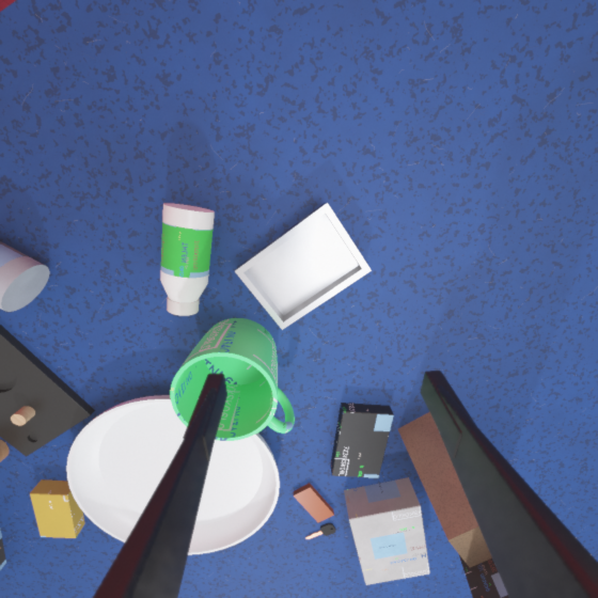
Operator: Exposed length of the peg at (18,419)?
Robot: 0.014 m
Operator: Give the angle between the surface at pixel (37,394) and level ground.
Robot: 0°
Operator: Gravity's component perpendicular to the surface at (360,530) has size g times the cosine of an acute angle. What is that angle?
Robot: 0°
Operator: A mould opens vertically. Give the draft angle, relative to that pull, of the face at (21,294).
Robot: 0°
